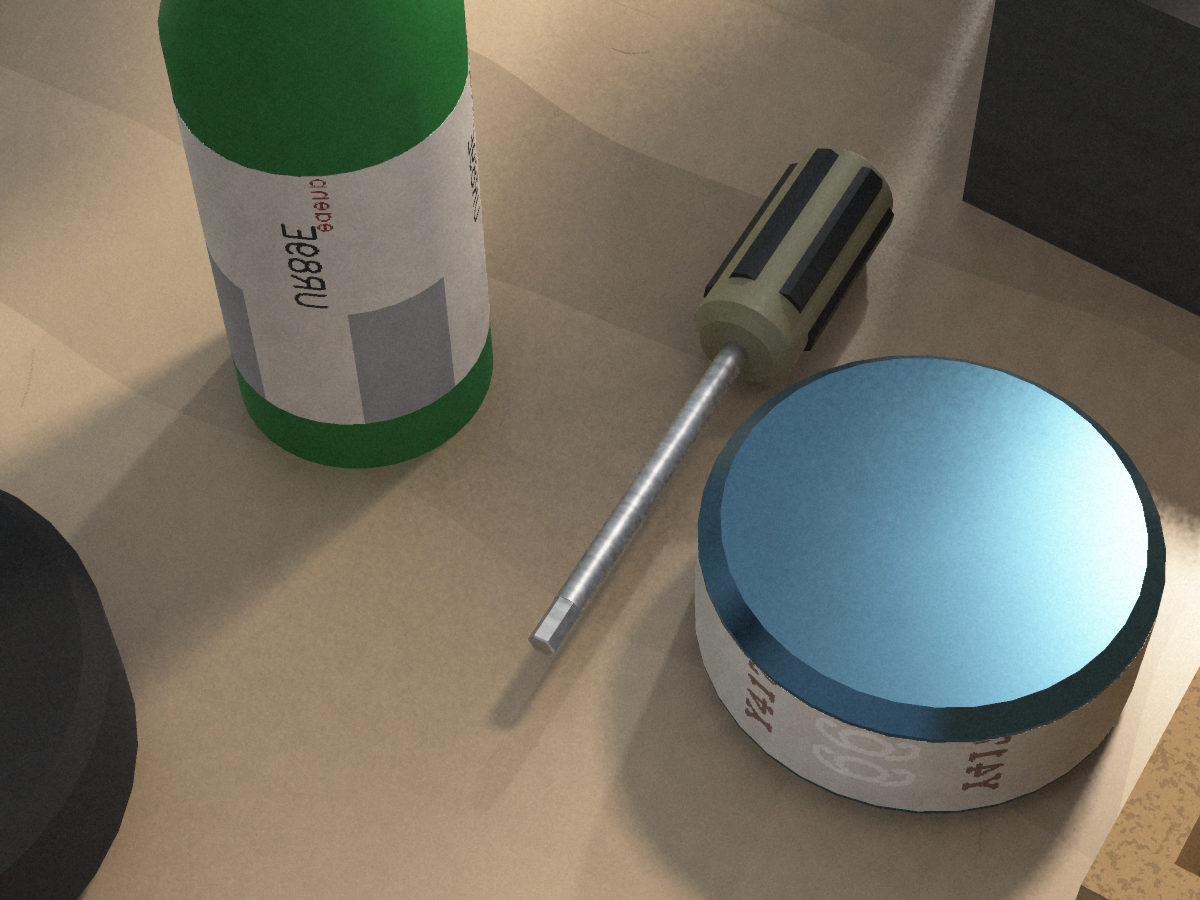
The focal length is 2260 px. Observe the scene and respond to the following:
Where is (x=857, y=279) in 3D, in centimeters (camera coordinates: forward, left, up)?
(49.0, -5.6, 3.7)

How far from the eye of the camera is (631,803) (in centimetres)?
41.5

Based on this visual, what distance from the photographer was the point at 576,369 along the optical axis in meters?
0.48

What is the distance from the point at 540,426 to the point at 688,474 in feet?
0.11

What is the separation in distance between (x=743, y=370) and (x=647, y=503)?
0.04 meters

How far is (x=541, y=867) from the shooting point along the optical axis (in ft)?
1.34

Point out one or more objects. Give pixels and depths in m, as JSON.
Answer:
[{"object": "can", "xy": [925, 582], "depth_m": 0.401}]

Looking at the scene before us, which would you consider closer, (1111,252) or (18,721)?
(18,721)

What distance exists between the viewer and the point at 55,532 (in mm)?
414

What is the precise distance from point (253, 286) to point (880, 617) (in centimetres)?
13.1

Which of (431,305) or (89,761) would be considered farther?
(431,305)

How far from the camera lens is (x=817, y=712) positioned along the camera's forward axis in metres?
0.39

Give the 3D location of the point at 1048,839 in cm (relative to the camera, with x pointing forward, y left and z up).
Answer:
(40.9, -8.1, -7.1)

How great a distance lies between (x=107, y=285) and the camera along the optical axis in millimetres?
492

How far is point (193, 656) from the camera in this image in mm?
435

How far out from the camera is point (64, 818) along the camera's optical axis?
38.3 centimetres

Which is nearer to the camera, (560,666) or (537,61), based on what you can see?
(560,666)

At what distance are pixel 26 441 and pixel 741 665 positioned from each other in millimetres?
163
